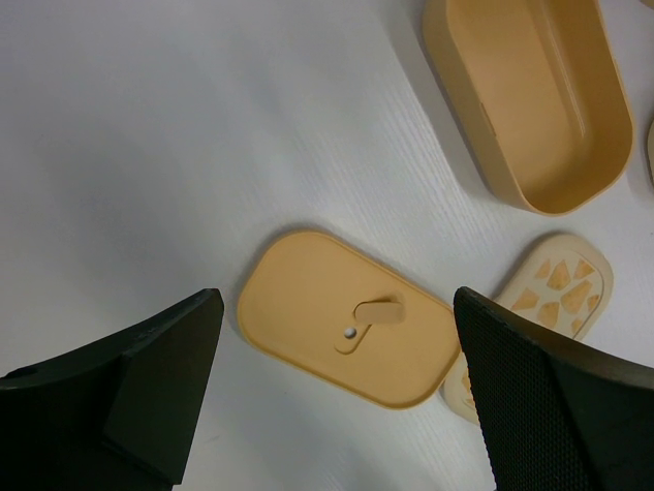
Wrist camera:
depth of the orange lid located at (x=346, y=318):
0.314 m
distance from camera to the orange tub located at (x=534, y=101):
0.309 m
the patterned lid located at (x=553, y=297) distance from viewpoint:
0.349 m
distance to point (x=162, y=226) minus distance to point (x=586, y=421):
0.205 m
depth gap point (x=212, y=443) vs point (x=23, y=17):
0.086 m
the patterned lid located at (x=553, y=297) to point (x=23, y=17) straight line:
0.429 m
the orange lid located at (x=346, y=318) / the orange tub located at (x=534, y=101) distance:
0.223 m
